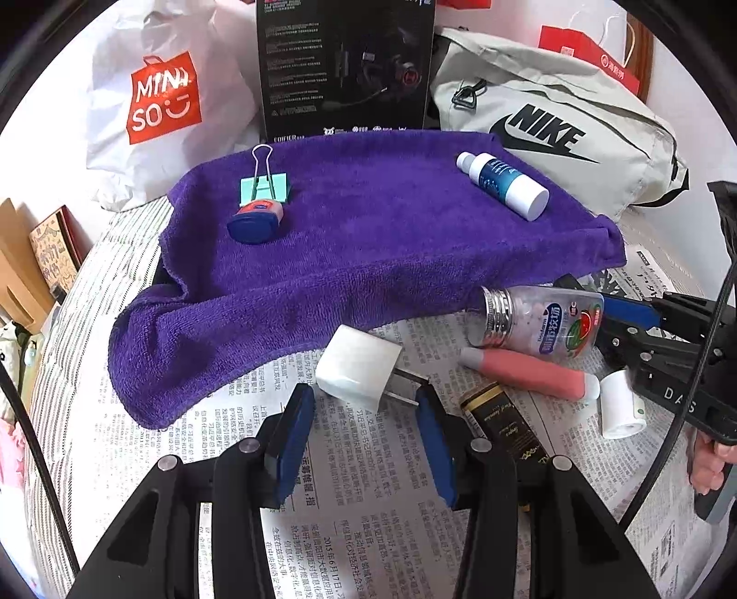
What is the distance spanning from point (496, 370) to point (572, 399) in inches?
2.06

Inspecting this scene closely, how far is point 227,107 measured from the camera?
218 millimetres

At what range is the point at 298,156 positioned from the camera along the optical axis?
0.241 metres

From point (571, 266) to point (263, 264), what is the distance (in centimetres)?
21.9

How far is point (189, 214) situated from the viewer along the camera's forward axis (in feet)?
0.563

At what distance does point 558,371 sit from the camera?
0.394 feet

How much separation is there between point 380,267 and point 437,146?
0.791 feet

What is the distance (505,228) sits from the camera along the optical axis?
0.203 metres

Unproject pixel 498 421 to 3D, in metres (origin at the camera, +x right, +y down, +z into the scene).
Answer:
(0.059, 0.045, 0.110)

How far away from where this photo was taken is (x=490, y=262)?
13.8 centimetres

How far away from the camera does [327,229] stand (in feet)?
0.634

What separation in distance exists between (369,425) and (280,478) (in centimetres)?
5.8

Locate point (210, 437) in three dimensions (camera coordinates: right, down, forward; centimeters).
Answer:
(-7.3, 5.5, 11.1)

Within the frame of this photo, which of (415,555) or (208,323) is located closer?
(415,555)

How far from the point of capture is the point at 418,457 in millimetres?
110

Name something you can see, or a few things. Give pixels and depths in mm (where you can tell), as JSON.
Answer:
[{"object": "black Edifier box", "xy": [345, 69]}, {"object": "white charger plug", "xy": [357, 369], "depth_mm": 110}, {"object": "small white cylinder", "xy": [619, 405]}, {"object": "Miniso bag", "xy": [156, 101]}, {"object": "purple towel", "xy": [369, 239], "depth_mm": 187}, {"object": "teal binder clip", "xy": [264, 187], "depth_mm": 207}]

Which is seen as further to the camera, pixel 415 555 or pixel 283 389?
pixel 283 389

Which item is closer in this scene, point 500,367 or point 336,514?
point 336,514
